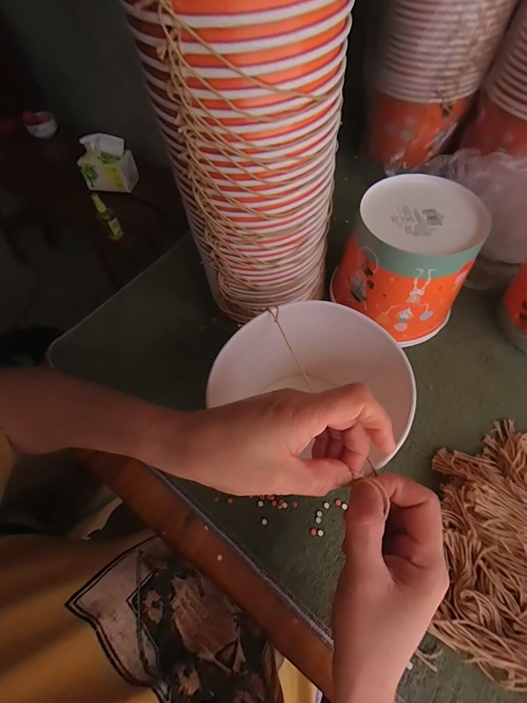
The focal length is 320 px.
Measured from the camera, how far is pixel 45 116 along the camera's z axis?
114.8cm

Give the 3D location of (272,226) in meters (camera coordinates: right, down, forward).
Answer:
(0.008, -0.122, 0.309)

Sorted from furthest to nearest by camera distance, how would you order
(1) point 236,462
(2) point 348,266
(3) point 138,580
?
(2) point 348,266
(3) point 138,580
(1) point 236,462

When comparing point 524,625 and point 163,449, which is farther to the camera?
point 524,625

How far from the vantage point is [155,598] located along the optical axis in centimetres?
22.7

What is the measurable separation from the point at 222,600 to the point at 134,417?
203mm

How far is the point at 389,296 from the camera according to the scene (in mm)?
358

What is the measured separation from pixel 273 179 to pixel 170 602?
0.347 m

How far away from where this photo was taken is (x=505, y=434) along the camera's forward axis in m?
0.351

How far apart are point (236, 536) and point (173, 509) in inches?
3.03

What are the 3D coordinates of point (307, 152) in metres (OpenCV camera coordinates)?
(0.037, -0.168, 0.267)

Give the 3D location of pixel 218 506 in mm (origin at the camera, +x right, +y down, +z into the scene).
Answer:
(-49, 169, 345)

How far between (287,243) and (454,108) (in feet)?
1.304

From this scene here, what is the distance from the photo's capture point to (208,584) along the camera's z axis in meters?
0.297

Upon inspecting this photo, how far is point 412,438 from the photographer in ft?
1.197

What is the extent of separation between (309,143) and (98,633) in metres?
0.371

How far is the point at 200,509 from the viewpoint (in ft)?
1.138

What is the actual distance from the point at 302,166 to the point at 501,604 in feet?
1.340

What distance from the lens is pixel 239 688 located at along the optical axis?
214mm

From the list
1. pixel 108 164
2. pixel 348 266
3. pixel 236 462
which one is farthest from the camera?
pixel 108 164

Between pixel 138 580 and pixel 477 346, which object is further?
pixel 477 346

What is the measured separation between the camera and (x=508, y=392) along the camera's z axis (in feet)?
1.249
